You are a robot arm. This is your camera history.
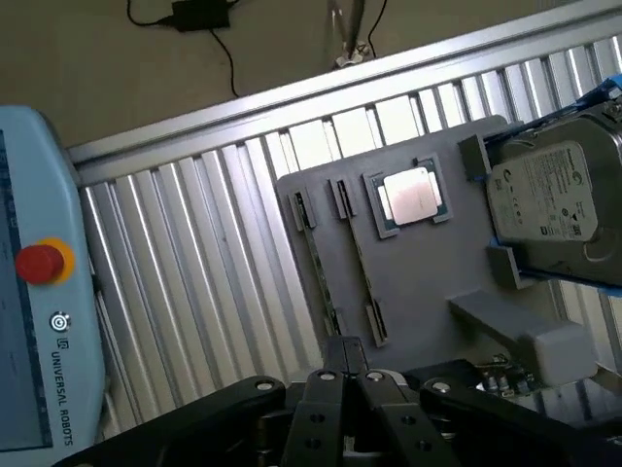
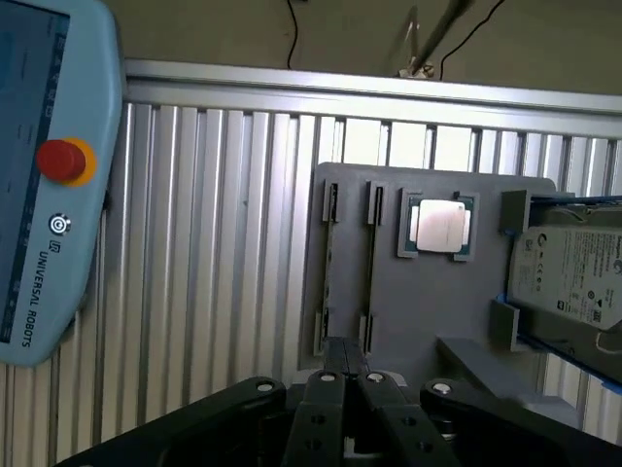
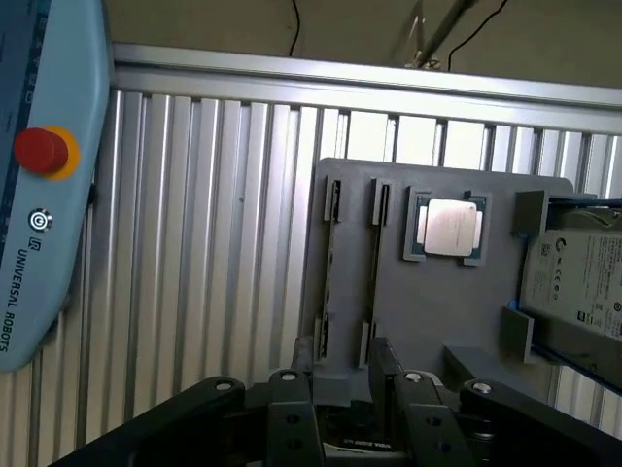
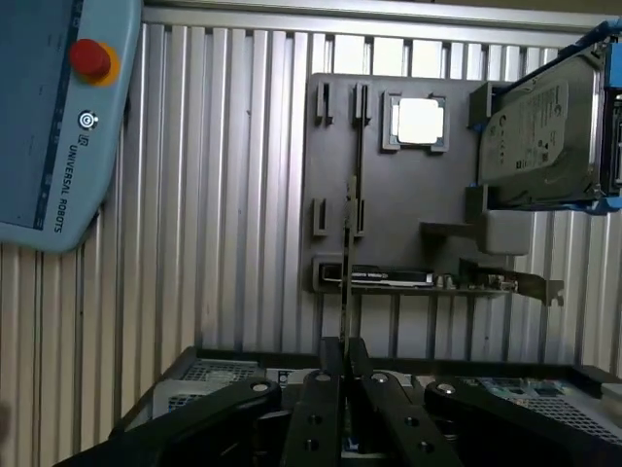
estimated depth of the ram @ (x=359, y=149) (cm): 37.0
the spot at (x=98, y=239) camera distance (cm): 37.7
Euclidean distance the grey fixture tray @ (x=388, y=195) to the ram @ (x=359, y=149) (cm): 5.4
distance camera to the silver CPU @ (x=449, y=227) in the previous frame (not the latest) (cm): 29.3
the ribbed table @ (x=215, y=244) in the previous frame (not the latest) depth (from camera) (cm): 31.4
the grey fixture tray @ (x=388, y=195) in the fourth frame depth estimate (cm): 38.0
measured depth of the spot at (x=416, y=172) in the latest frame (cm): 38.0
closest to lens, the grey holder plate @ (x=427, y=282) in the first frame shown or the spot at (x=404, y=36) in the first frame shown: grey holder plate @ (x=427, y=282) in the first frame shown
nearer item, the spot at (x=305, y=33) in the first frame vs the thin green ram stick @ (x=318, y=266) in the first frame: thin green ram stick @ (x=318, y=266) in the first frame
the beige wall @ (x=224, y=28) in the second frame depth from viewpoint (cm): 114.4
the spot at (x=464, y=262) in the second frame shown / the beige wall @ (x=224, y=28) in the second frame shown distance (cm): 111.5
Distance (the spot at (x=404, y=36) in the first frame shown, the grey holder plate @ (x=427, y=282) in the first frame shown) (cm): 107.3
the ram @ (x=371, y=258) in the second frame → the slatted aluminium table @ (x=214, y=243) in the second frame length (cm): 13.7
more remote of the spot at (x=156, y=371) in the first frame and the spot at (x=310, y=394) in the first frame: spot at (x=156, y=371) in the first frame
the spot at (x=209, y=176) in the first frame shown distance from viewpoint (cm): 33.9
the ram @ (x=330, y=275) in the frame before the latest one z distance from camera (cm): 31.0
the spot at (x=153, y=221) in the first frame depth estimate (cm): 34.1
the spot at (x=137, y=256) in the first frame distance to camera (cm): 34.3
